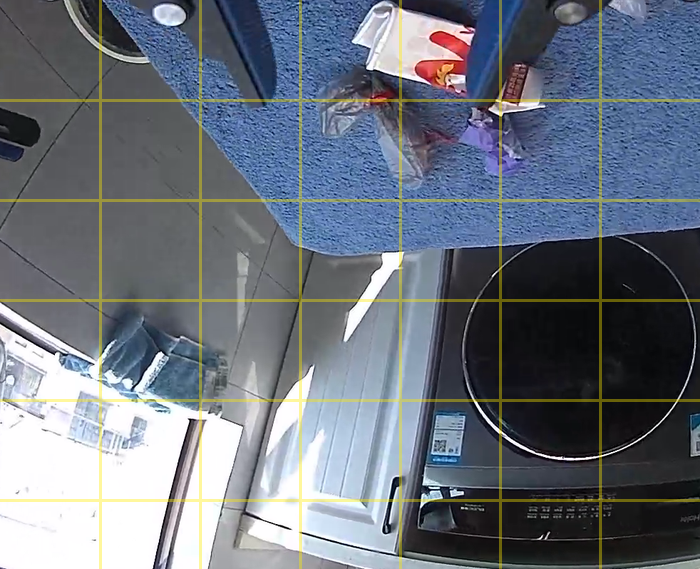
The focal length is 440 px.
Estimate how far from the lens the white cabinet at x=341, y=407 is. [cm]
100.9

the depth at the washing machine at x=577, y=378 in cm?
73.1

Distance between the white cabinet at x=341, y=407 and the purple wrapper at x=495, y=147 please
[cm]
81.2

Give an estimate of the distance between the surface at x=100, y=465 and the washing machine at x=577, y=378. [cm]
102.2

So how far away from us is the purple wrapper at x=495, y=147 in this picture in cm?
31.3

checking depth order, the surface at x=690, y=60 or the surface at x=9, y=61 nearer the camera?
surface at x=690, y=60

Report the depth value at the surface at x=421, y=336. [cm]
99.7

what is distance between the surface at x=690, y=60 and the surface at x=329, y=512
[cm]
99.0

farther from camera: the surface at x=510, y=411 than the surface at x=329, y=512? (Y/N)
N

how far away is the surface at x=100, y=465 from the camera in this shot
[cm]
83.1

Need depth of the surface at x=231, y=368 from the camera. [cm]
99.6

